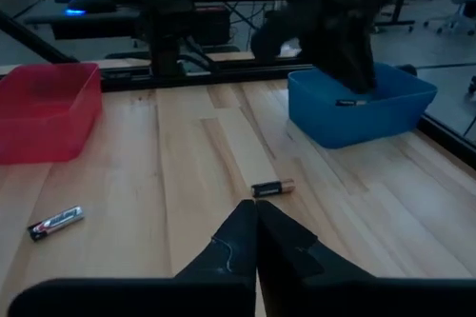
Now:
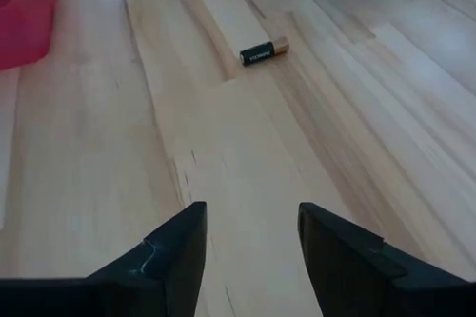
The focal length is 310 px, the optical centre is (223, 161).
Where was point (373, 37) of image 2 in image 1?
[367, 192]
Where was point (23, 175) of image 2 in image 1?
[27, 266]
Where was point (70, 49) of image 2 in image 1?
[102, 154]
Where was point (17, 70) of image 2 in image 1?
[49, 166]
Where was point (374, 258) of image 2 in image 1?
on the gripper
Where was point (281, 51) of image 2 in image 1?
[287, 191]
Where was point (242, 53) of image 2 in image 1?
[253, 187]
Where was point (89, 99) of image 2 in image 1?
[109, 203]
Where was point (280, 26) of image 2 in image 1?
[288, 167]
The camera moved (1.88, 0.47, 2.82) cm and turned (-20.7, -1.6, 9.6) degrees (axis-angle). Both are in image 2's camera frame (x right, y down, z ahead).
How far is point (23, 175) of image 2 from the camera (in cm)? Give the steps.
Match in image 1: (27, 266)
Lens distortion: small
Corrected for the turn = (27, 266) rotated by (20.7, 1.6, -9.6) degrees = (61, 178)
Disparity in x = 61 − 23 = 38 px
Pixels from centre = 61 − 223 = -162 px
Depth = (focal length × move right − pixels from centre × move ahead) / disparity = (310 × 1.88 − (-162) × 2.82) / 38 = (582.8 − (-456.84)) / 38 = 1039.64 / 38 = 27.4 cm
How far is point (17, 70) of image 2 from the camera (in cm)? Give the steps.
Match in image 1: (49, 166)
Lens distortion: small
Corrected for the turn = (49, 166) rotated by (20.7, 1.6, -9.6) degrees = (47, 81)
Disparity in x = 47 − 17 = 30 px
Pixels from centre = 47 − 223 = -176 px
Depth = (focal length × move right − pixels from centre × move ahead) / disparity = (310 × 1.88 − (-176) × 2.82) / 30 = (582.8 − (-496.32)) / 30 = 1079.12 / 30 = 36.0 cm
